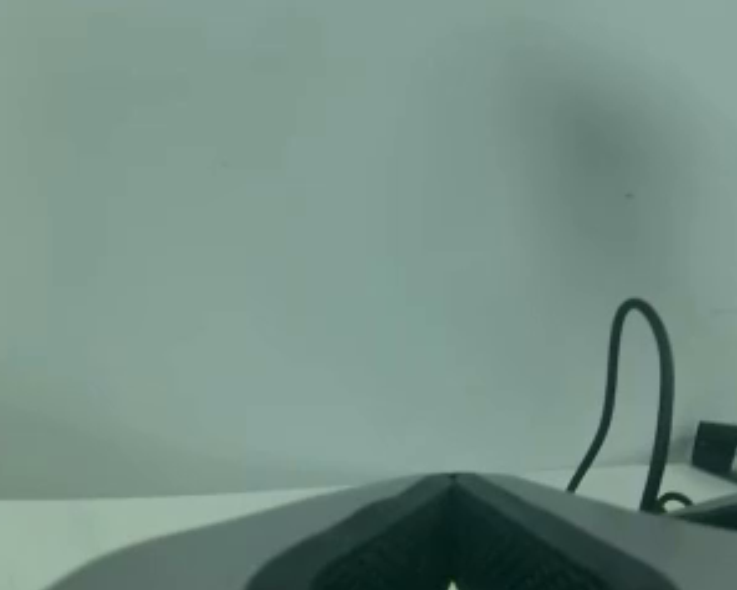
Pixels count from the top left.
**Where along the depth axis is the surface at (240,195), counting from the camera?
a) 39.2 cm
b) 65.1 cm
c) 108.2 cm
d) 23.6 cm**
d

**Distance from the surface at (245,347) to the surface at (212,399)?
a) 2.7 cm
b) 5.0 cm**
b

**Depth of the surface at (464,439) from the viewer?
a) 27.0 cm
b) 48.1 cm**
a

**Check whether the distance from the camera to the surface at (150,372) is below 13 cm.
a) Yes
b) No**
b

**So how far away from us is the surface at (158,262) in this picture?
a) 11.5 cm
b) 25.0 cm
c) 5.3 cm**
b

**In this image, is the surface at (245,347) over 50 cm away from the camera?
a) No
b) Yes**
a

